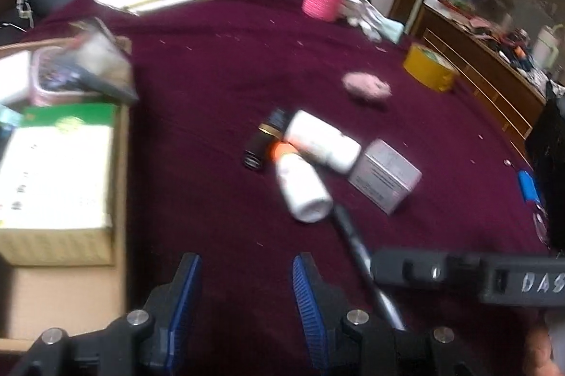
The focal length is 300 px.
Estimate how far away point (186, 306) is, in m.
0.086
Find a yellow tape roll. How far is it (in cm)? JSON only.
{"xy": [429, 67], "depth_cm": 43.7}
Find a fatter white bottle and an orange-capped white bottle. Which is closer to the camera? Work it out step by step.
Fatter white bottle: at (323, 141), depth ≈ 23.3 cm
Orange-capped white bottle: at (300, 182), depth ≈ 19.6 cm
Depths: 19.6 < 23.3
Closer: orange-capped white bottle
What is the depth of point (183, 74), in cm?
31.1
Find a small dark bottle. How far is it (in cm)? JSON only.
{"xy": [266, 139], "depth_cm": 23.5}
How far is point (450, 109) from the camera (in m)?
0.418
